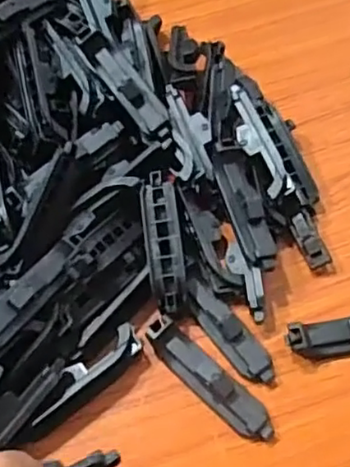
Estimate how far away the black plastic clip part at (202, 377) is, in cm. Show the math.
Endpoints: (148, 325), (271, 438)
Actual size ≈ 8.1 cm
Size in the image = √((271 − 148)² + (438 − 325)²) = 167 px
Focal length ≈ 620 px
Depth = focal length × actual size / size in the image = 620 × 8.1 / 167 = 30.1 cm
